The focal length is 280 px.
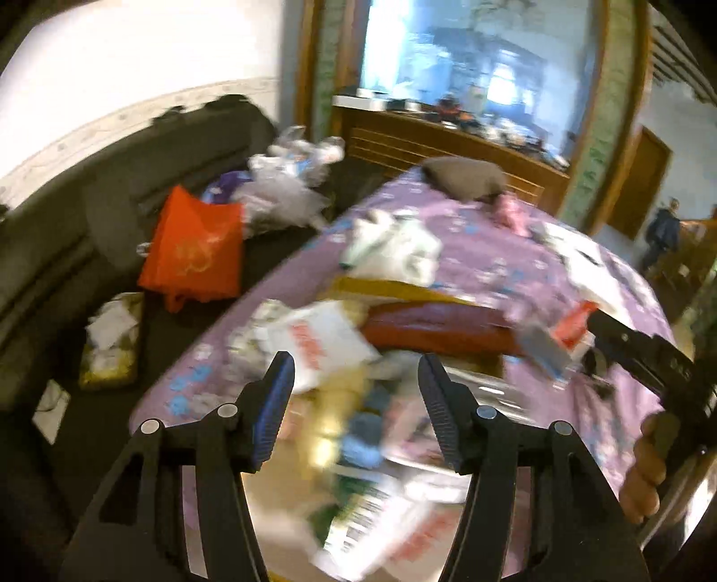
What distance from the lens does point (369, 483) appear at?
0.482ft

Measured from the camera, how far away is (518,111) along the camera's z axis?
3.130ft

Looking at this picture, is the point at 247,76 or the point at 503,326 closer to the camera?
the point at 503,326

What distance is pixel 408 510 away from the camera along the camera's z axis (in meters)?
0.134

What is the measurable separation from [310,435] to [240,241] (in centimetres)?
69.3

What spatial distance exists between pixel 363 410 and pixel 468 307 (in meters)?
0.153

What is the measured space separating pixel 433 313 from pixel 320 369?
0.419 feet

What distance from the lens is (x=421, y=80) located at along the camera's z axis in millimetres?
1113

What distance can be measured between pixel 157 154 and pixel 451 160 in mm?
987

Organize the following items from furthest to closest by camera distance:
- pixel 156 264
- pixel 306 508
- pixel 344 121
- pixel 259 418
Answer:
pixel 344 121, pixel 156 264, pixel 306 508, pixel 259 418

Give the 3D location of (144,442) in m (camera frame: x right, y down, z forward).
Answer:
(-0.061, 0.044, 0.054)

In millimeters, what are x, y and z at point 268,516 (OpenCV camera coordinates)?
(-62, 161, 143)

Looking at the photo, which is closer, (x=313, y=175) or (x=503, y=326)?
(x=503, y=326)

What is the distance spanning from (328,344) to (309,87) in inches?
64.12

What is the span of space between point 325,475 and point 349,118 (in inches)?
58.64

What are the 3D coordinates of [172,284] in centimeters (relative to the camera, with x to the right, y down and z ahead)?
(-48.2, -2.3, 61.4)

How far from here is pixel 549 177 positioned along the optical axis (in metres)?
0.957

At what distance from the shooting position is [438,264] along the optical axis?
39.4 centimetres

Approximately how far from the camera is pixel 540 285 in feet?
1.268

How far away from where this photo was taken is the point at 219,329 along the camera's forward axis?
26.9cm

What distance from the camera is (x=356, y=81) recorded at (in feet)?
3.885

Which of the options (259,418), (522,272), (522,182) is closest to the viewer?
(259,418)

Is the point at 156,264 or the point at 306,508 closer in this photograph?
the point at 306,508
